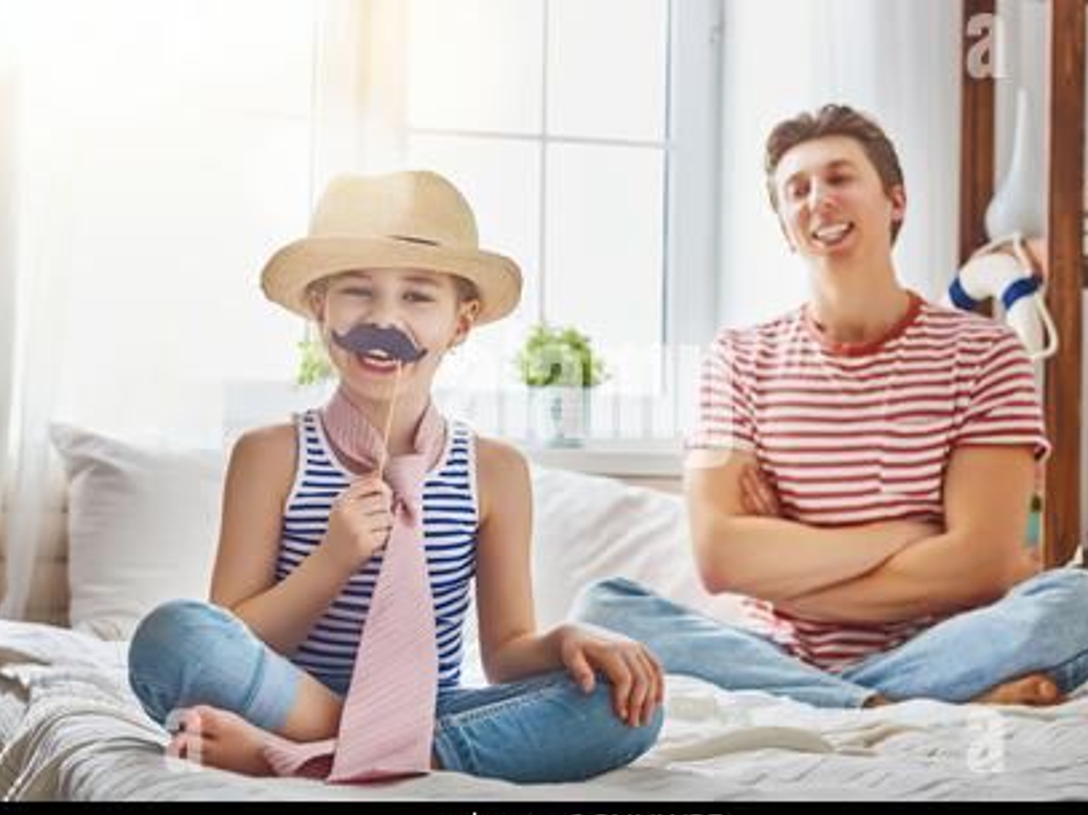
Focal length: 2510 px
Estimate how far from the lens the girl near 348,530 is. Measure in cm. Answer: About 308.4 cm.
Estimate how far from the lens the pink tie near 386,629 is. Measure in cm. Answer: About 310.2 cm.
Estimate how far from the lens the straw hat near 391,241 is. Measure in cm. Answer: About 312.0 cm.
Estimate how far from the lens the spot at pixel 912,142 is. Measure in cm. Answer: About 380.5 cm.
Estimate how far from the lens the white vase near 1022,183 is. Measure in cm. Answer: About 419.4 cm.
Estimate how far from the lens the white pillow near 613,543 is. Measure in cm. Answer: About 349.7 cm.
